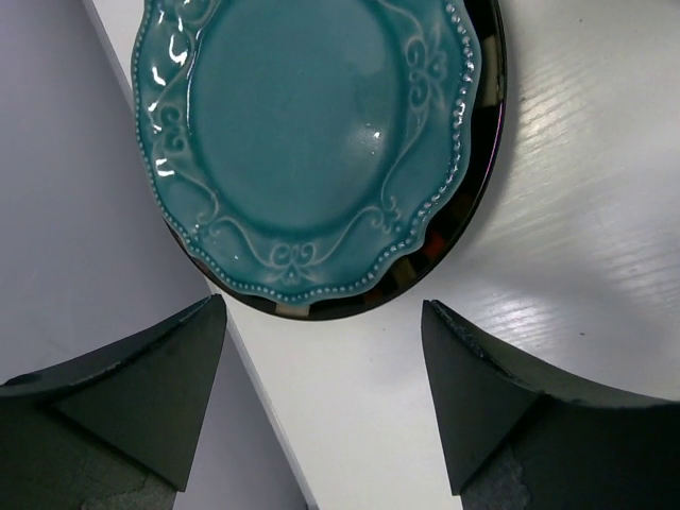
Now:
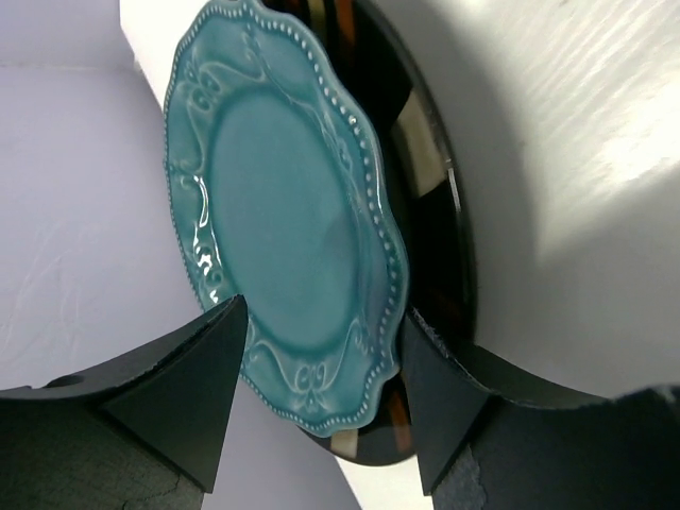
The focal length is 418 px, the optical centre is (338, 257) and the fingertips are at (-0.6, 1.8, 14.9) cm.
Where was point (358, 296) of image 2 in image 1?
[382, 186]
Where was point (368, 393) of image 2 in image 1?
[378, 265]
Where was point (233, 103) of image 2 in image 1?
out of view
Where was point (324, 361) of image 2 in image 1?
[312, 242]
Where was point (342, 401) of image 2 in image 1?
[337, 273]
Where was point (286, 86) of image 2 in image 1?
out of view
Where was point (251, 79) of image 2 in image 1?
out of view
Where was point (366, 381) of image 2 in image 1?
[380, 255]
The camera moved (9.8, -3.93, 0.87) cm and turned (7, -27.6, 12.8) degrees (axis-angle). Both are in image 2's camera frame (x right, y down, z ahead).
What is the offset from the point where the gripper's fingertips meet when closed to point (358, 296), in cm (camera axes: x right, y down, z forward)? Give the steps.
Match in image 1: (382, 186)
Lens distortion: small
Corrected for the turn = (382, 186) rotated by (-7, 27.6, -12.8) degrees = (596, 196)
Parallax in x = 596 - 358 = 238 px
Pixels from centre = 596 - 338 = 258 px
Depth = (focal length × move right - pixels from centre × move ahead) / parallax = (418 × 9.8 - 258 × 0.87) / 238 = (4096.4 - 224.46) / 238 = 3871.94 / 238 = 16.3 cm
Right of the camera = (x - centre x) × depth / focal length = (358 - 338) × 16.3 / 418 = 0.8 cm
Down from the camera = (y - centre y) × depth / focal length = (296 - 257) × 16.3 / 418 = 1.5 cm
From the fingertips = (right, down, depth) - fingertips = (0.8, 1.5, 16.3) - (-0.6, 1.8, 14.9) = (1.4, -0.3, 1.4) cm
Would the fingertips close on that exact spot? maybe
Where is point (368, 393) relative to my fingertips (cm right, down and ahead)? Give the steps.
Match in image 1: (378, 265)
Lens distortion: small
Corrected for the turn = (378, 265) rotated by (-7, 27.6, -12.8) degrees = (618, 287)
Parallax in x = 618 - 368 = 250 px
Pixels from centre = 618 - 338 = 280 px
Depth = (focal length × move right - pixels from centre × move ahead) / parallax = (418 × 9.8 - 280 × 0.87) / 250 = (4096.4 - 243.6) / 250 = 3852.8 / 250 = 15.4 cm
Right of the camera = (x - centre x) × depth / focal length = (368 - 338) × 15.4 / 418 = 1.1 cm
Down from the camera = (y - centre y) × depth / focal length = (393 - 257) × 15.4 / 418 = 5.0 cm
From the fingertips = (right, down, depth) - fingertips = (1.1, 5.0, 15.4) - (-0.6, 1.8, 14.9) = (1.7, 3.2, 0.5) cm
Would the fingertips close on that exact spot? no
